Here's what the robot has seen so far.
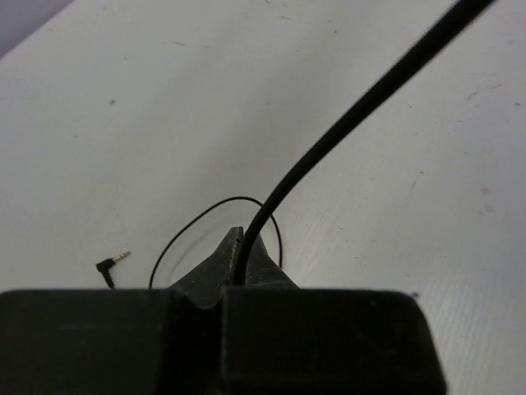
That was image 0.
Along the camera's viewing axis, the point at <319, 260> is 24.5 centimeters out.
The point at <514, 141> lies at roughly 27.0 centimeters from the camera.
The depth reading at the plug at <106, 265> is 26.4 centimeters.
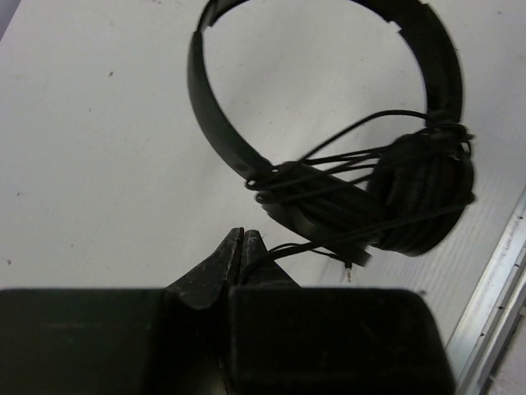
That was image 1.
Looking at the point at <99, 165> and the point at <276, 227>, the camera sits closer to the point at <276, 227>.
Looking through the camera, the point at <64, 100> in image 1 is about 43.9 centimeters away.
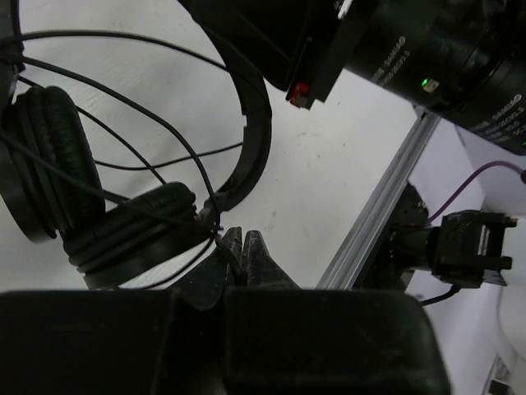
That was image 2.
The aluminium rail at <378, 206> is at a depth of 47.7 centimeters.
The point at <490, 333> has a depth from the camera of 68.0 centimeters.
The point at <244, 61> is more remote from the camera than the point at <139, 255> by 4.6 centimeters.
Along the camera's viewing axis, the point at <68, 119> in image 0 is 35.1 centimeters out.
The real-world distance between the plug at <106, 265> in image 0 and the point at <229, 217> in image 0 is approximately 10.8 centimeters.
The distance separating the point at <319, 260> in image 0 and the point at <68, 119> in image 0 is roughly 30.6 centimeters.
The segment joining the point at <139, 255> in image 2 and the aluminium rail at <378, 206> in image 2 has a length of 39.7 centimeters.
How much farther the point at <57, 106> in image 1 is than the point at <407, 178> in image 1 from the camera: 27.6 centimeters.
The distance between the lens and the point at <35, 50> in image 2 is 23.7 centimeters.
